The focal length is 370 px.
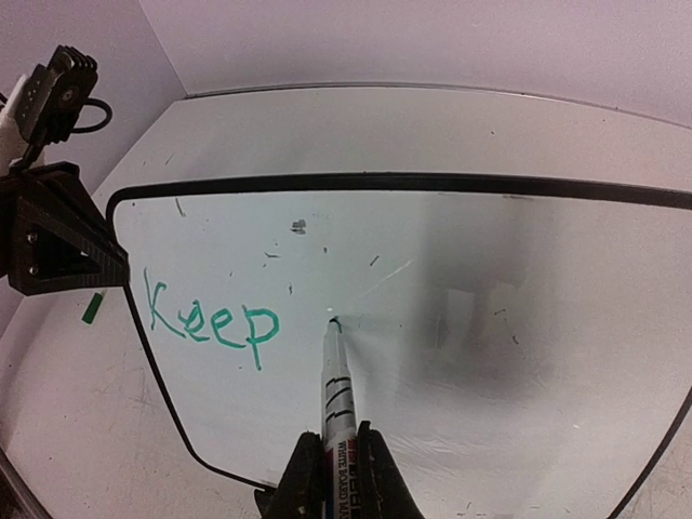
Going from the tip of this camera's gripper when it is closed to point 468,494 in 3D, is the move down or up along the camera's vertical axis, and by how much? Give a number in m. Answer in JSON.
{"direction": "down", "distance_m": 0.077}

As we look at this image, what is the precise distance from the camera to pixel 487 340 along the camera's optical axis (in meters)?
0.130

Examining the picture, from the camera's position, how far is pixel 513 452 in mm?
147

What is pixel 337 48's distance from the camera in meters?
0.536

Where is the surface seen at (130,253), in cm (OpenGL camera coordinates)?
(-10.9, 0.3, -17.6)

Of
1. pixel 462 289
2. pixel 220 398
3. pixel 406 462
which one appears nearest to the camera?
pixel 462 289

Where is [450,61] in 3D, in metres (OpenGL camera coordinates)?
(0.168, 0.296, -0.484)

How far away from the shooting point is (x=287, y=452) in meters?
0.198

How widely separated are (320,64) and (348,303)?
21.92 inches

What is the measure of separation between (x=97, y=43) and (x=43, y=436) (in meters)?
0.654

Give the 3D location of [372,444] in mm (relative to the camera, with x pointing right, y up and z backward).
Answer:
(8, -45, -82)

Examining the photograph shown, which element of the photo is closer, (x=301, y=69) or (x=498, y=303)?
(x=498, y=303)

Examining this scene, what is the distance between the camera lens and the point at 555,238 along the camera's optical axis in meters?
0.107

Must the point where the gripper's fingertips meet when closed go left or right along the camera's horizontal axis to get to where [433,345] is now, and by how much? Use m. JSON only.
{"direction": "right", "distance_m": 0.034}

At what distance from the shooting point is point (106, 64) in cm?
54.7

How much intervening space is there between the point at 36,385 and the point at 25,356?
7.1 centimetres

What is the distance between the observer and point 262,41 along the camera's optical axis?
570 mm

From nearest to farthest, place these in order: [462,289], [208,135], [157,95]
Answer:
[462,289]
[208,135]
[157,95]

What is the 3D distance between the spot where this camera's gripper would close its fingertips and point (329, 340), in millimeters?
53

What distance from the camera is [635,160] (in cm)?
33.8

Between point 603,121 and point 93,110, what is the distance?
828 millimetres

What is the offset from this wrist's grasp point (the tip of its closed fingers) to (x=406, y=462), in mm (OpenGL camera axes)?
(33, -53, -76)

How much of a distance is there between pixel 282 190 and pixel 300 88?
58.3cm

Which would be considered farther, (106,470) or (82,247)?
(106,470)

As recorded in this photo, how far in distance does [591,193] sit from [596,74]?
468mm

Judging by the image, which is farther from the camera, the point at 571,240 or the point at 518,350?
the point at 518,350

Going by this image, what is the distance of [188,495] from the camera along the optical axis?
0.253 m
